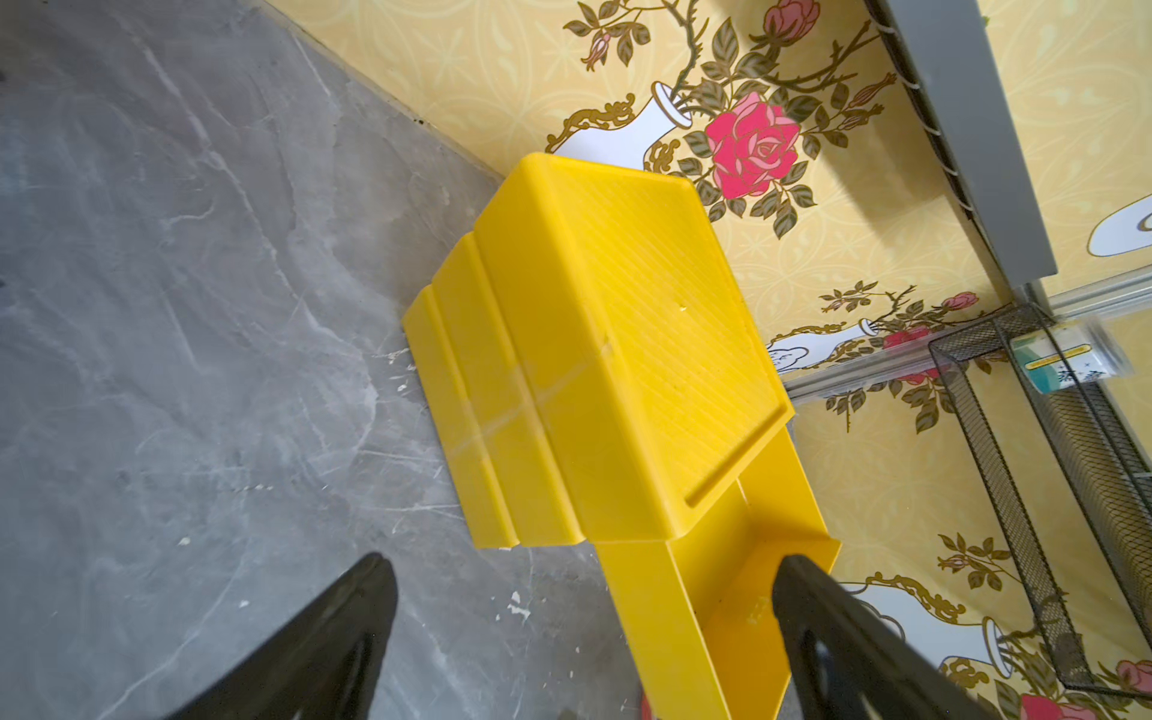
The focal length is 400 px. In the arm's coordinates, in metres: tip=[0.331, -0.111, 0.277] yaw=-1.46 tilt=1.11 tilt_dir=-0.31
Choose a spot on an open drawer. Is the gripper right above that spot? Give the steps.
Open drawer: pixel (649, 624)
Spot straight below the gripper: (332, 577)
Error right in the image ≈ 0.128 m
Error up in the image ≈ -0.022 m
Image right, in the arm's axes = (cos(yaw), sin(yaw)) = (cos(-1.46), sin(-1.46)) = (0.111, -0.994)
Image up, in the arm's axes = (-sin(yaw), cos(yaw)) = (0.994, 0.111)
Move = error right · image right + error up · image up = 0.128 · (0.111, -0.994) + (-0.022) · (0.994, 0.111) = (-0.008, -0.130) m
Goal = tip + move = (0.331, -0.111) + (-0.008, -0.130) = (0.323, -0.241) m
Distance to move = √((-0.008)² + (-0.130)²) = 0.130 m
Lined up (within 0.02 m)? 0.130 ≥ 0.02, so no
